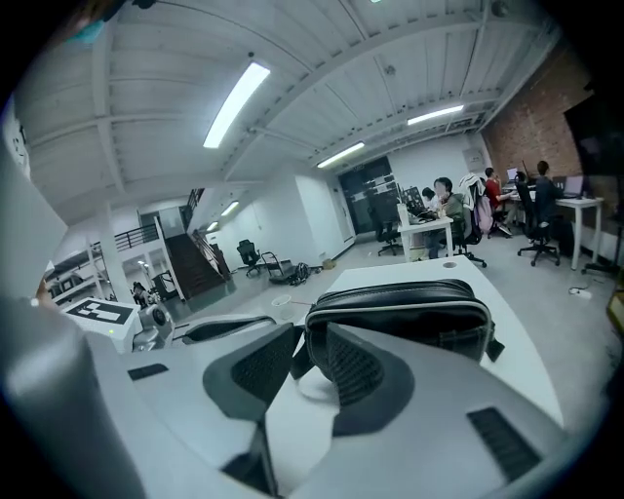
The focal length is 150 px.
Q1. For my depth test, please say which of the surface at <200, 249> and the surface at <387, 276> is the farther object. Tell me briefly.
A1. I'd go with the surface at <200, 249>.

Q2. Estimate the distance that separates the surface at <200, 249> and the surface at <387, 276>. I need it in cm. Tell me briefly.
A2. Around 601 cm.

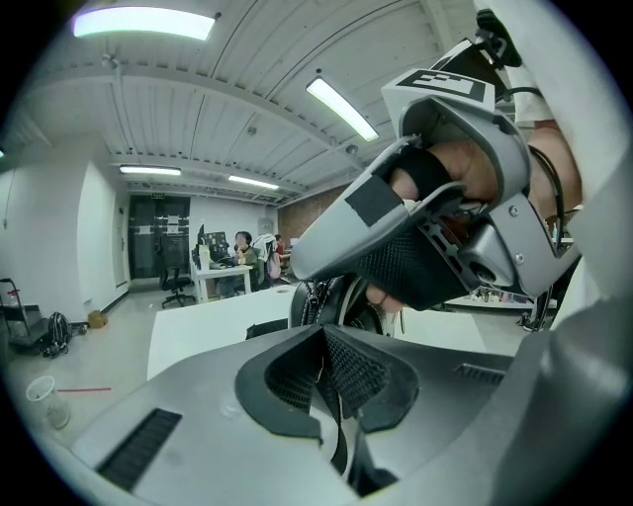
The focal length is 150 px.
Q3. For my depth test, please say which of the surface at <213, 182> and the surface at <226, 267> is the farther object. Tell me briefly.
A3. I'd go with the surface at <213, 182>.

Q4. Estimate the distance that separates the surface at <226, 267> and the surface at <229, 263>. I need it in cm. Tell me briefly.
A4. Around 5 cm.

